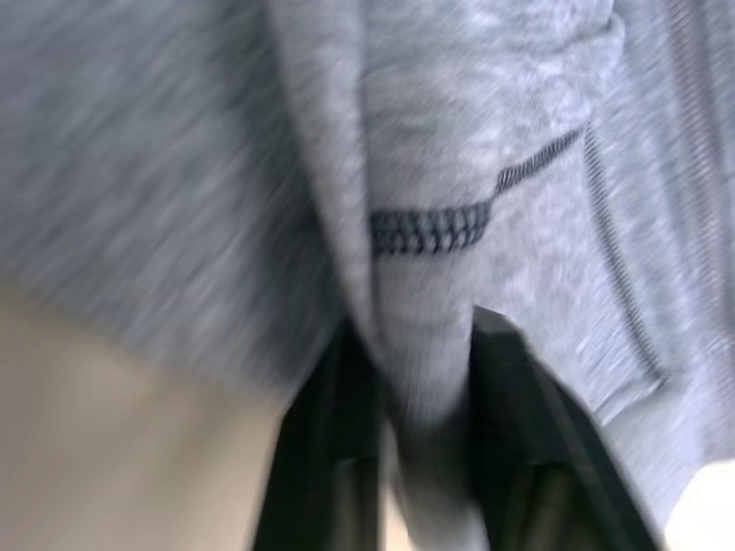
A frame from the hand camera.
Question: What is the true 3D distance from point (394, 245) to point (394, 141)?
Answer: 0.014m

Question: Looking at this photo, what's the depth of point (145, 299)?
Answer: 0.073m

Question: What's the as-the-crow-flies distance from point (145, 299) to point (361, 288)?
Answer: 0.036m

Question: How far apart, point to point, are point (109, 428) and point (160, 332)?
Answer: 0.027m

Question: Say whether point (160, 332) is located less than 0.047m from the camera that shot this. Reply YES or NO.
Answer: NO

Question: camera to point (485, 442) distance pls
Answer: 0.065m

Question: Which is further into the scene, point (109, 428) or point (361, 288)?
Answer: point (109, 428)

